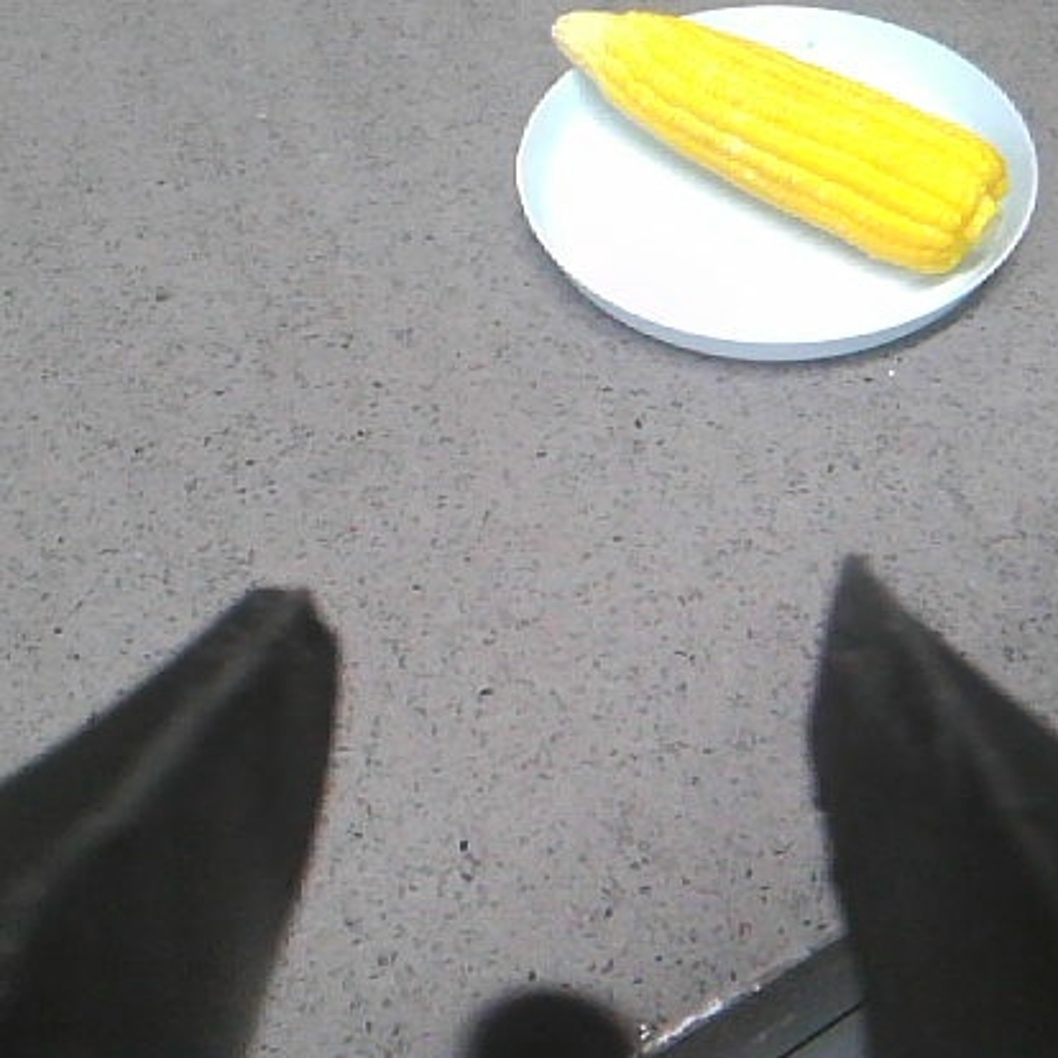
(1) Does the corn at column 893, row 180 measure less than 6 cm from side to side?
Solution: Yep.
